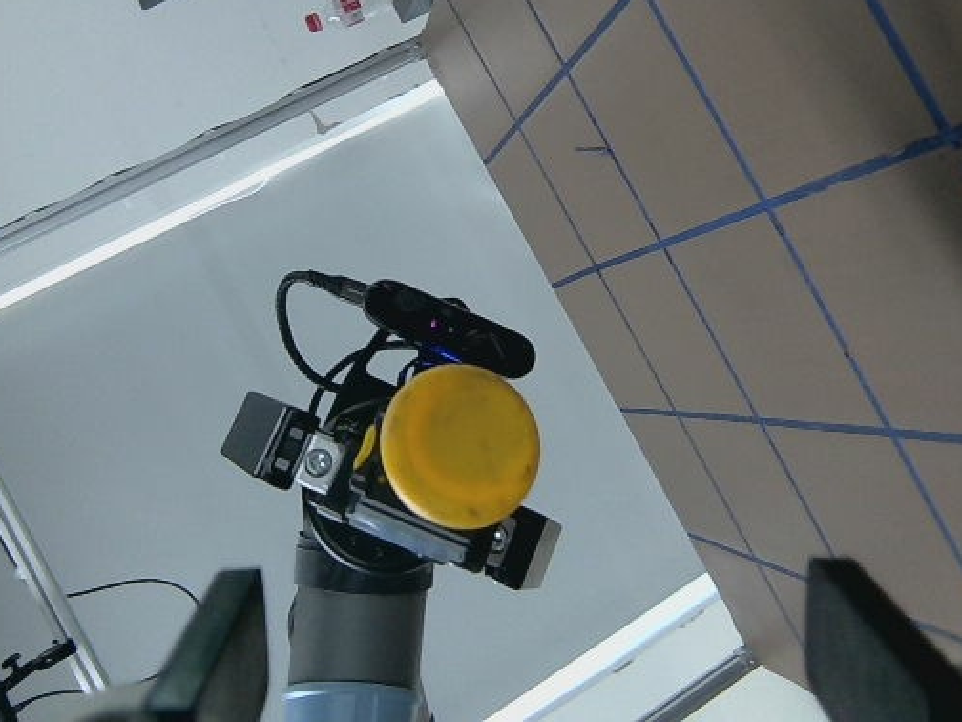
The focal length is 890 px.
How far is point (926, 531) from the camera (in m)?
0.84
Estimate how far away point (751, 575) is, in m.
1.32
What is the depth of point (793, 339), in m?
0.89
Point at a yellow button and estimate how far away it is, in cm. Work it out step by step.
Location: (459, 434)
Opposite edges: (460, 365), (460, 528)
Span in the image = 528 − 365 = 163 px
Real span ≈ 3.9 cm
Depth = focal length × real span ÷ span in the image = 890 × 3.9 ÷ 163 = 21.3 cm
